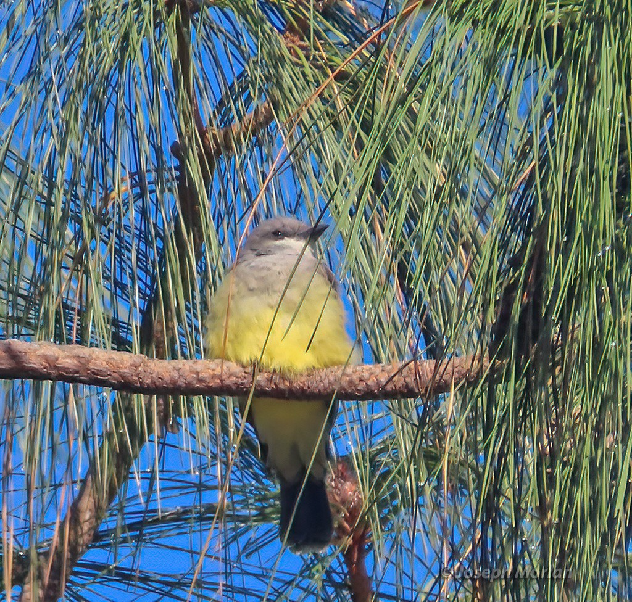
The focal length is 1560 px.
How much further from the camera does the spot at (258, 443) appear to be than the spot at (103, 379)? around 266 mm
How far does the bird lie from the point of view of this shot? around 879 mm
Pick the farther one: the spot at (580, 320) or the spot at (244, 123). the spot at (244, 123)
Distance of the bird at pixel (287, 342) relative to the spot at (580, 320)? around 318 mm
